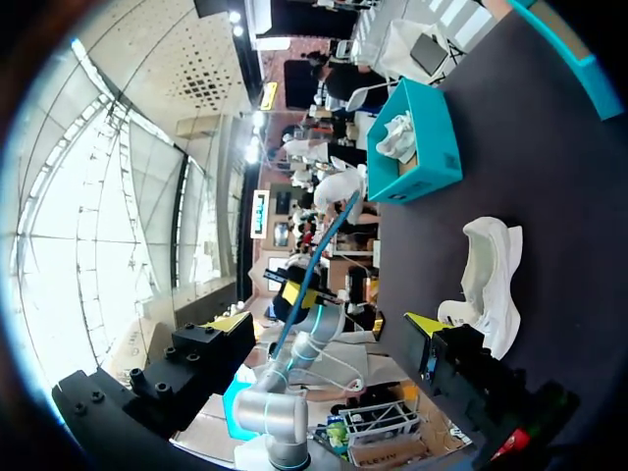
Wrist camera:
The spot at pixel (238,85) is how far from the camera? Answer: 4.19 m.
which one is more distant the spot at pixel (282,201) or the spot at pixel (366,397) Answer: The spot at pixel (282,201).
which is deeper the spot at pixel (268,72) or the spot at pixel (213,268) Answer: The spot at pixel (213,268).
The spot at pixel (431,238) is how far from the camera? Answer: 0.58 m.
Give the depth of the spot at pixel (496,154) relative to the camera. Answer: 0.30 m.
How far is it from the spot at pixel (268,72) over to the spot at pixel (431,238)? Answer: 7.02 m.
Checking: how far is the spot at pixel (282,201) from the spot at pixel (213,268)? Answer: 3.39 m.
